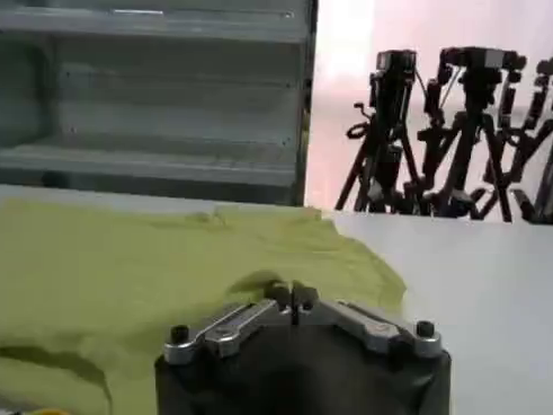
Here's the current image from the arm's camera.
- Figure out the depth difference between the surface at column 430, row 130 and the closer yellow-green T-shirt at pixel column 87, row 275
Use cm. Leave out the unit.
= 70.3
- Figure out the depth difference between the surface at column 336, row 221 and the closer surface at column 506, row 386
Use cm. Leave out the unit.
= 27.8
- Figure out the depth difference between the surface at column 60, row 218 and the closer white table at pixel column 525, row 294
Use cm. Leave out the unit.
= 12.9
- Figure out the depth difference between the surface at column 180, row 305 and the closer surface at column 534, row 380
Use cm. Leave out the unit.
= 6.8
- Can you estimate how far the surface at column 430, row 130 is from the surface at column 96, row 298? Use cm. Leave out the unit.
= 99.7
